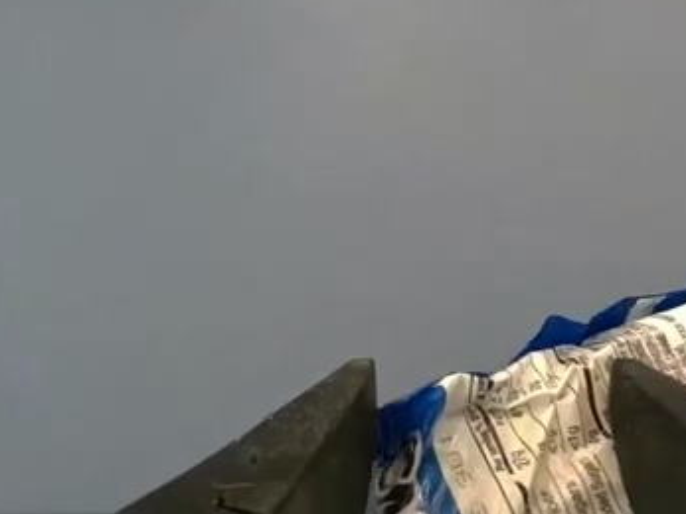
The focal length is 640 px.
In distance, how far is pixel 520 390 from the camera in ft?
0.321

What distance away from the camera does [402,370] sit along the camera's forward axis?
13.5 centimetres

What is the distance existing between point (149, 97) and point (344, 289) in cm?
8.0

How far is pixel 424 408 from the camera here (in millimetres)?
94

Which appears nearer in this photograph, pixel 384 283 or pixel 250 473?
pixel 250 473

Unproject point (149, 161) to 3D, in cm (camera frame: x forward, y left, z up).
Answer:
(16.7, 4.7, 2.4)

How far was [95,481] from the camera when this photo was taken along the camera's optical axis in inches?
4.61

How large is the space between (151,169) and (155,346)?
0.051 m

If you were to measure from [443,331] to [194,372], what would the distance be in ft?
0.175

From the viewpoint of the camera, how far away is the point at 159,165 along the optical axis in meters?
0.167

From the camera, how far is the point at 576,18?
0.774ft

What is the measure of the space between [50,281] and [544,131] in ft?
0.455

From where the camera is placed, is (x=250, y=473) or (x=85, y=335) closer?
(x=250, y=473)

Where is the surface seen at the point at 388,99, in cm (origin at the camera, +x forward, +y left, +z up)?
(19.3, -1.4, 4.7)

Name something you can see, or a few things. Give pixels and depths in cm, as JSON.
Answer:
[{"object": "blue-and-white packet", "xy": [552, 473], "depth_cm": 9.1}]

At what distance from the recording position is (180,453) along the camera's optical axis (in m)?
0.121

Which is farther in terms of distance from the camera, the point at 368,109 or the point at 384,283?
the point at 368,109

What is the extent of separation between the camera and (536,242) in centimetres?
16.3
